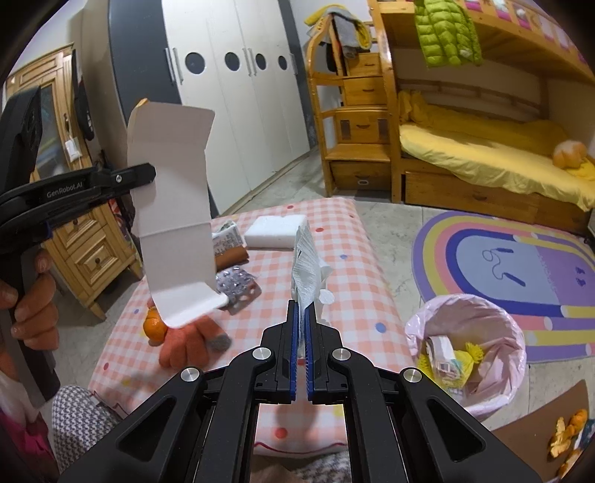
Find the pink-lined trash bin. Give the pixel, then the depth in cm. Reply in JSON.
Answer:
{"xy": [465, 349], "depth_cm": 40.3}

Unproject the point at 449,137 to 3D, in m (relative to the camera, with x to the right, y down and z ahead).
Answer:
(0.979, -0.757, 1.135)

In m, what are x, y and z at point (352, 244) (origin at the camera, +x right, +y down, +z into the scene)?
(0.085, -0.014, 0.369)

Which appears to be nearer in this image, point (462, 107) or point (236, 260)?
point (236, 260)

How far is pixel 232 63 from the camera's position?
1.186m

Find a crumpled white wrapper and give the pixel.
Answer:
(307, 268)

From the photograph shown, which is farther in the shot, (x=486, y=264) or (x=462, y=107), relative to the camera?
(x=462, y=107)

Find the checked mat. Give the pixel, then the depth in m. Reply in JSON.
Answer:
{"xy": [357, 297], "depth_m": 0.277}

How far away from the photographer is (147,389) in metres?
0.203

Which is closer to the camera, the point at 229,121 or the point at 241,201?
the point at 229,121

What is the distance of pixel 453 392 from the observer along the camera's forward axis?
0.329m

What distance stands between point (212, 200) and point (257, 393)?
4.805ft

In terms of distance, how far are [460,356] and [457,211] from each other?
100.7cm

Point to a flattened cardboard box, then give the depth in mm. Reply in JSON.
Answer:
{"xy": [173, 208], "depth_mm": 171}

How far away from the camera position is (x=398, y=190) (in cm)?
122.4

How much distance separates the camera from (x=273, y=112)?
1730mm

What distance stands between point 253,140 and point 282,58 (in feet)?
3.477

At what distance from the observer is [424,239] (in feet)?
3.174

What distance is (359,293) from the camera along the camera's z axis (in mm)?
284

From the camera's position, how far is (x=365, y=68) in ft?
5.074

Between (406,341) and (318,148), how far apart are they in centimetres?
272.5
